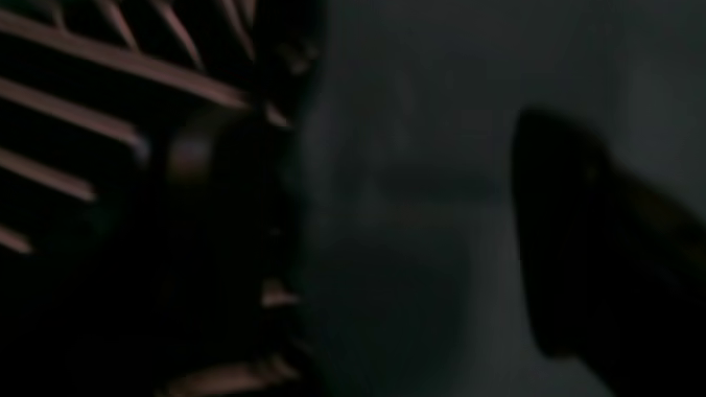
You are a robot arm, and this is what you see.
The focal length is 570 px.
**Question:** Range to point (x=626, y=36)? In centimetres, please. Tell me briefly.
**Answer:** About 19.5 centimeters from the camera.

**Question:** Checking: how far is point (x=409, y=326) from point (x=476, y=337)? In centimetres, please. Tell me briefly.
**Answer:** Close to 2.4 centimeters.

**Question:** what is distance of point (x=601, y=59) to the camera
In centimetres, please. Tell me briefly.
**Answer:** It's roughly 19.7 centimeters from the lens.

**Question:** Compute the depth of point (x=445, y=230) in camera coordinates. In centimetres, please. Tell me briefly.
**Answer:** It's about 20.7 centimeters away.

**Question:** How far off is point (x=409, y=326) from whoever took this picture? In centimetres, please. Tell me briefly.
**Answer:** Approximately 20.8 centimeters.

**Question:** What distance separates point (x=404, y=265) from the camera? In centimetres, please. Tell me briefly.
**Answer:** Looks like 21.1 centimeters.

